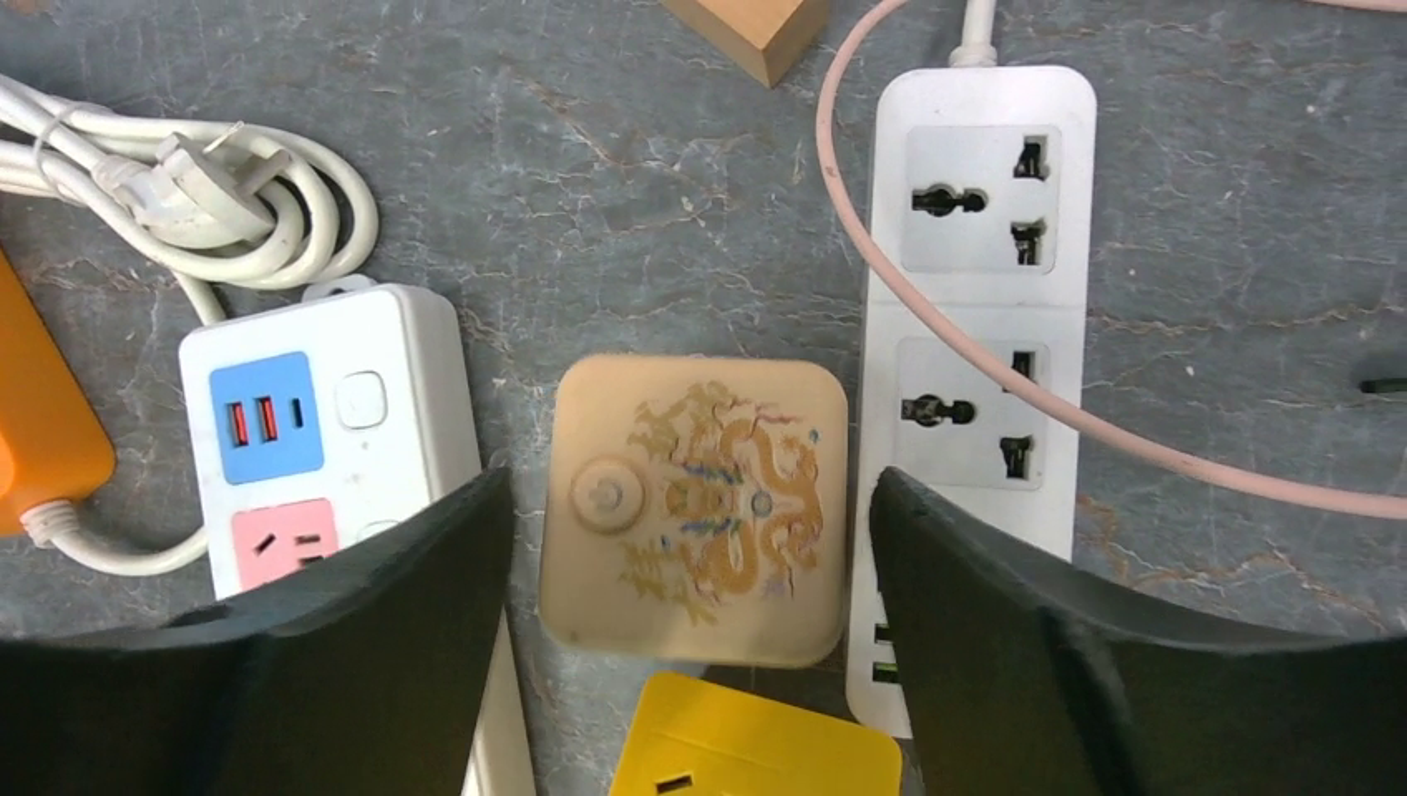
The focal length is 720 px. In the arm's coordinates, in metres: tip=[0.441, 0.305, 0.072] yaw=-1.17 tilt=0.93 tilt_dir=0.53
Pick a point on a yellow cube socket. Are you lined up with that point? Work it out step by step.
Yellow cube socket: pixel (754, 748)
Going straight down, the gripper lands at: (692, 480)
Gap right in the image ≈ 0.012 m
Gap up in the image ≈ -0.058 m
Image right, in the arm's axes = (cos(yaw), sin(yaw)) = (cos(-1.17), sin(-1.17)) = (0.390, -0.921)
Image up, in the arm's axes = (-sin(yaw), cos(yaw)) = (0.921, 0.390)
Move = gap right × image right + gap up × image up = 0.012 × (0.390, -0.921) + (-0.058) × (0.921, 0.390) = (-0.049, -0.034) m
Goal = tip + move = (0.441, 0.305) + (-0.049, -0.034) = (0.392, 0.271) m
Distance to move = √((-0.049)² + (-0.034)²) = 0.060 m
Lined up (within 0.02 m)? 0.060 ≥ 0.02, so no
